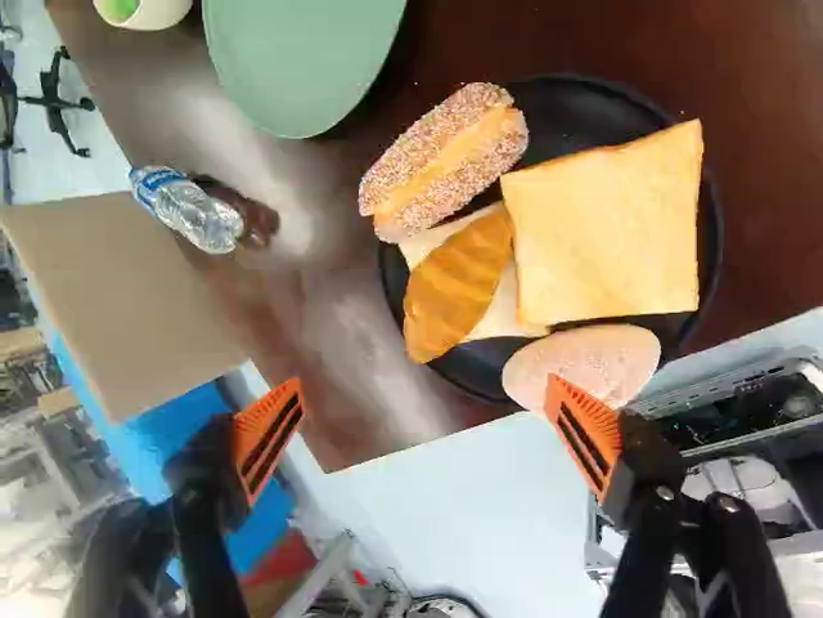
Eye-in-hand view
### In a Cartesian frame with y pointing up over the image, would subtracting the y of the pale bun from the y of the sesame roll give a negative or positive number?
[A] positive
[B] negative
A

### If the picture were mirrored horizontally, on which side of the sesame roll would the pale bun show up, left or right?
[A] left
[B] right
A

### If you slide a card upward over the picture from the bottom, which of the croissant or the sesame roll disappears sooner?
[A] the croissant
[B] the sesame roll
A

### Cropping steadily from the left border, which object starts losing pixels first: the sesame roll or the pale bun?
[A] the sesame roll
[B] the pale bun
A

